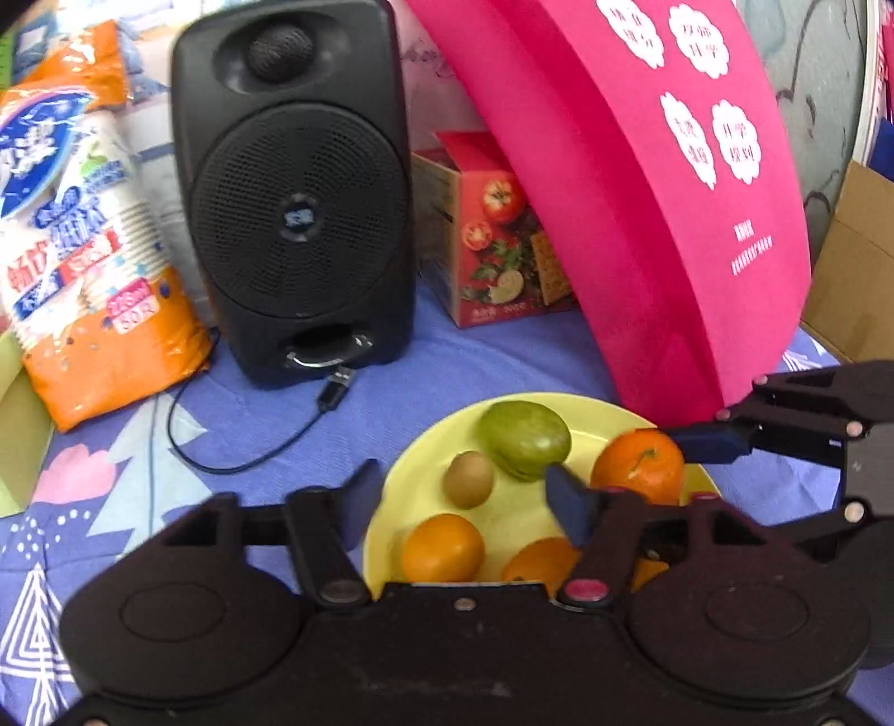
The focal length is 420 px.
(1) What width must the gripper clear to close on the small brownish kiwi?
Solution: The estimated width of the small brownish kiwi is 0.023m.
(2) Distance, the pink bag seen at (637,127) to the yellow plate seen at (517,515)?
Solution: The distance separating the pink bag seen at (637,127) and the yellow plate seen at (517,515) is roughly 0.208m.
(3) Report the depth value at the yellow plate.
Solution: From the lens, the yellow plate is about 0.194m away.
